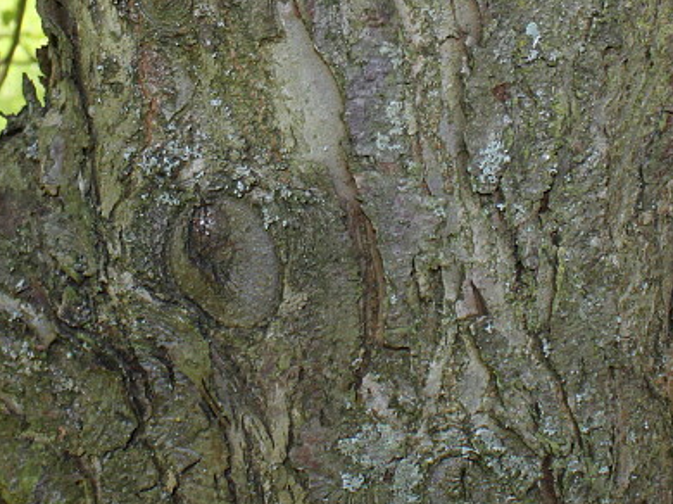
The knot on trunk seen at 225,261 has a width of four centimetres.
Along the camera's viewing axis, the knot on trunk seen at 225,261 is seventy-nine centimetres out.
